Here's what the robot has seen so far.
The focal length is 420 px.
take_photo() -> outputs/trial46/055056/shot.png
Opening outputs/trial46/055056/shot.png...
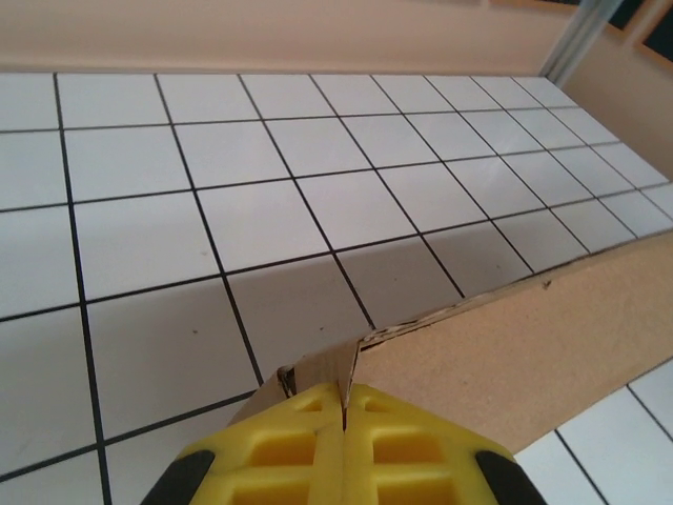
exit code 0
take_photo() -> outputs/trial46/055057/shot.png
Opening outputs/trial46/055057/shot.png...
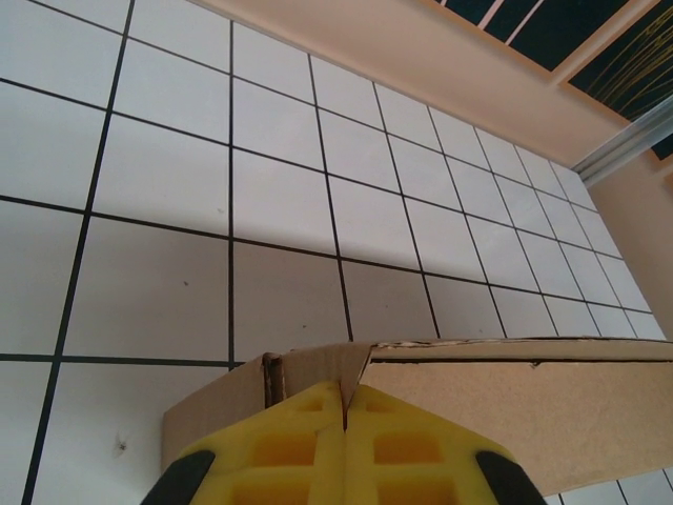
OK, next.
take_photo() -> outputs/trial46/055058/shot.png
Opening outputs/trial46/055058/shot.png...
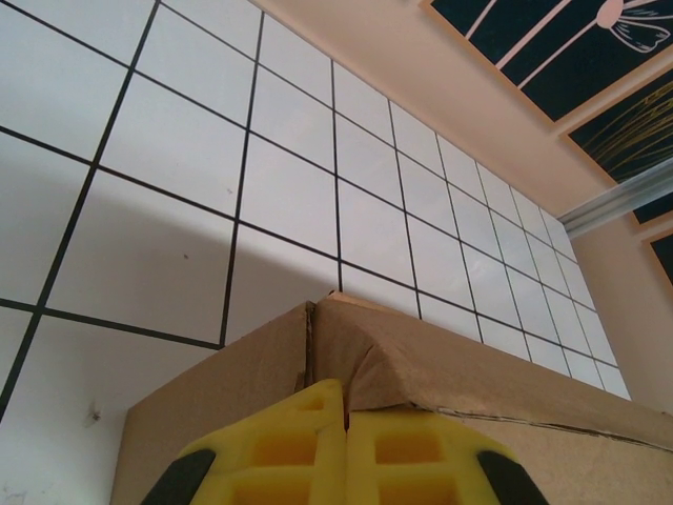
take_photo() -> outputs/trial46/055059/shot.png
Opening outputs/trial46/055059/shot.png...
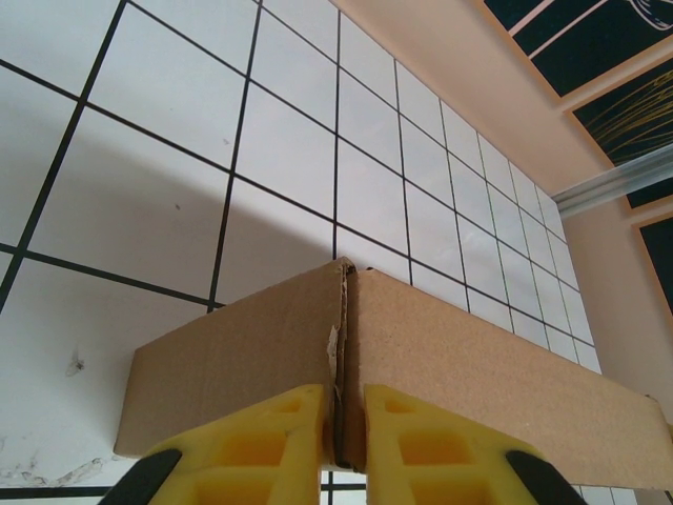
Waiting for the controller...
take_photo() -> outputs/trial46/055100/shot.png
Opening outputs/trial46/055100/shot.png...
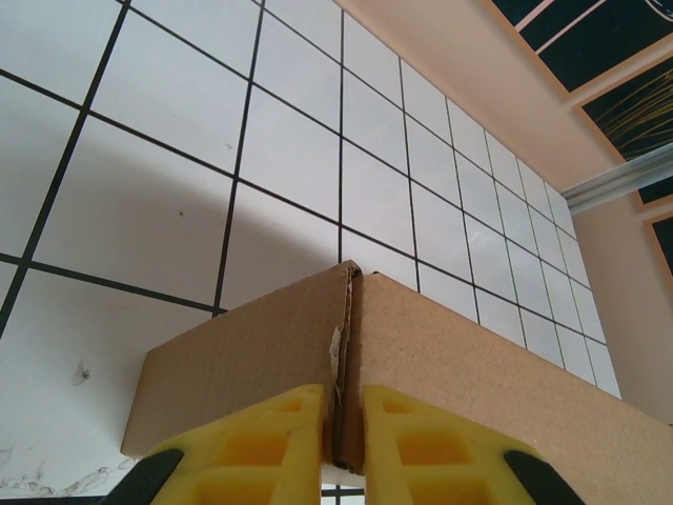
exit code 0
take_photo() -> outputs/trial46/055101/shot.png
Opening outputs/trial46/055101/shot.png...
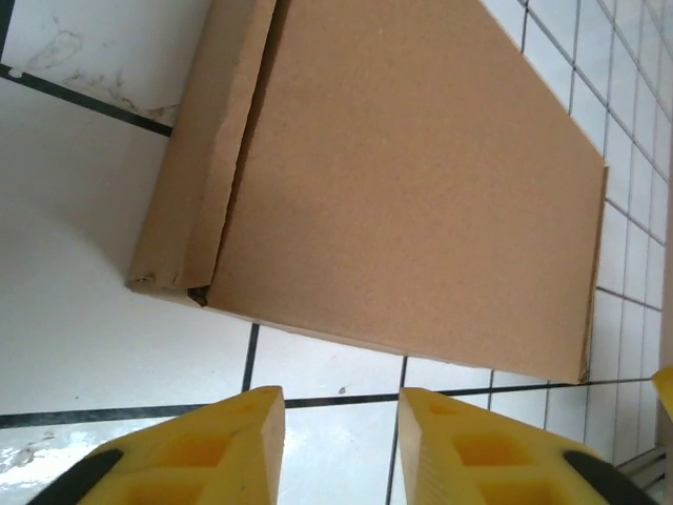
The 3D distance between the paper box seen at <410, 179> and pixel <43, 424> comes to 14.4 centimetres.
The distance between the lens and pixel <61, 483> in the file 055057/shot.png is 20.4 centimetres.
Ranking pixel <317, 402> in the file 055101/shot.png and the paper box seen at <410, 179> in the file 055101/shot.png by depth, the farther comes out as pixel <317, 402> in the file 055101/shot.png.
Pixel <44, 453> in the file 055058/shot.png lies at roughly 18.5 centimetres from the camera.
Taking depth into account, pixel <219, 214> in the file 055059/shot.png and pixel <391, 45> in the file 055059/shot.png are 40.2 centimetres apart.
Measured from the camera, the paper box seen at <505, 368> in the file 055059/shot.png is 14.5 centimetres away.
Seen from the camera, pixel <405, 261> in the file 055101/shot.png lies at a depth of 15.2 centimetres.
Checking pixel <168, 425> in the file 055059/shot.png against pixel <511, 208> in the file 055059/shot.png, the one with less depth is pixel <168, 425> in the file 055059/shot.png.
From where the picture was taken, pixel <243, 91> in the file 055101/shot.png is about 10.9 centimetres away.
